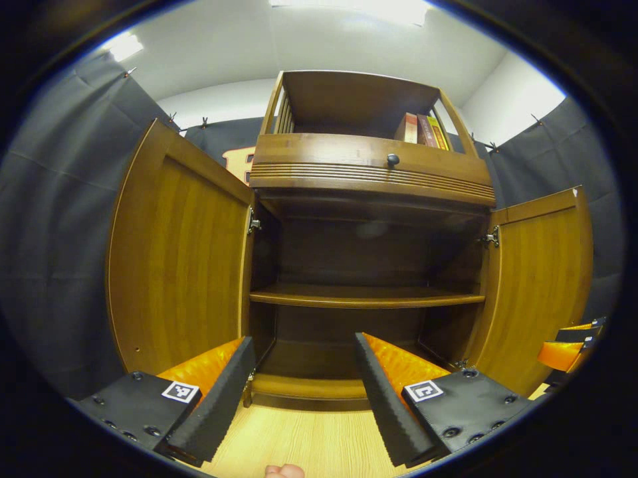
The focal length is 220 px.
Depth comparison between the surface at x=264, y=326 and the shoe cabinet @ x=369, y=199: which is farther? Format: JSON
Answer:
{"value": "surface at x=264, y=326"}
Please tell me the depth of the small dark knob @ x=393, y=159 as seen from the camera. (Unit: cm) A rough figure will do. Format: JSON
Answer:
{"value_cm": 38}
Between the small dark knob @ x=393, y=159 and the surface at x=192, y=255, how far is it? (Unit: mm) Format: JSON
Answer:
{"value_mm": 397}
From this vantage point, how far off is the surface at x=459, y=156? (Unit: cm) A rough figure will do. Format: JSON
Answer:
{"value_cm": 40}
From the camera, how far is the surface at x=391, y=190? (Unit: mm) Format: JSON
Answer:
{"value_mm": 385}
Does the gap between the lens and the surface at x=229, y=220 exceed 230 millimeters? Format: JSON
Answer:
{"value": true}
